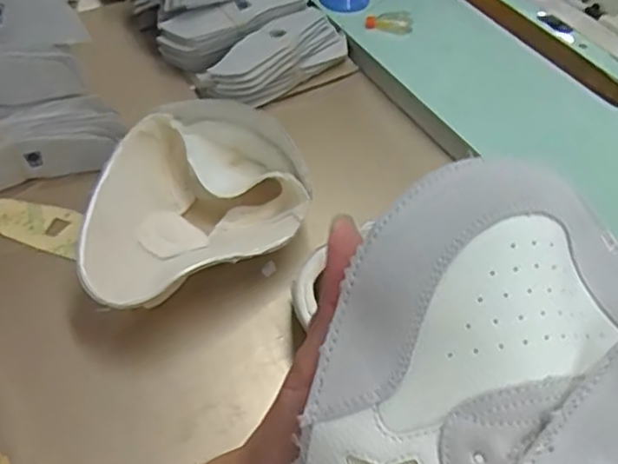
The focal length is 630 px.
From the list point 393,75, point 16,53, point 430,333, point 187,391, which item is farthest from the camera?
point 393,75

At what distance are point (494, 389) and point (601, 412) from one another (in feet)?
0.10

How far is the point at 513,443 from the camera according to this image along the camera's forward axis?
0.633ft

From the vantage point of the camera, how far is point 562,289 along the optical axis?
0.686 ft

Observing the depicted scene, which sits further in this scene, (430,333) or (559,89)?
(559,89)

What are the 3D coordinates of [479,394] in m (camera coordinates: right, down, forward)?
(0.054, 0.051, 0.197)

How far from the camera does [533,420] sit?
0.19 meters

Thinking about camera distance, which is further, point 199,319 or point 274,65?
point 274,65

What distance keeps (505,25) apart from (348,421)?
77.6 cm

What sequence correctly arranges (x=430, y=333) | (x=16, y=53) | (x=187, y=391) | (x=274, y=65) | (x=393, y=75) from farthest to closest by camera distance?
(x=393, y=75) → (x=274, y=65) → (x=16, y=53) → (x=187, y=391) → (x=430, y=333)

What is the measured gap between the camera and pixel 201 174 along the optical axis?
61.5 cm

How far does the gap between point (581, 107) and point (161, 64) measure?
528mm

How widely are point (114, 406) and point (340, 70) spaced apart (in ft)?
1.64

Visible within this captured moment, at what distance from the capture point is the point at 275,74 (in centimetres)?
74.9

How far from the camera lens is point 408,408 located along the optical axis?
0.20 meters

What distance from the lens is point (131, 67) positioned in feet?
2.76

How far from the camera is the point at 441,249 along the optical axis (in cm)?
20.3

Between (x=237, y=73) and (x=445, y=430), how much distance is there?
2.016 ft

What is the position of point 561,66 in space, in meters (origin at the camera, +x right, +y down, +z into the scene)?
(0.316, -0.207, 0.786)

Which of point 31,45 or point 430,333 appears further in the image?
point 31,45

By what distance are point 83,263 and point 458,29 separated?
584mm

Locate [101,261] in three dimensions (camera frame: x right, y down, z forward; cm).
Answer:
(-18.5, 2.6, 55.9)

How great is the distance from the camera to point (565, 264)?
0.21 metres
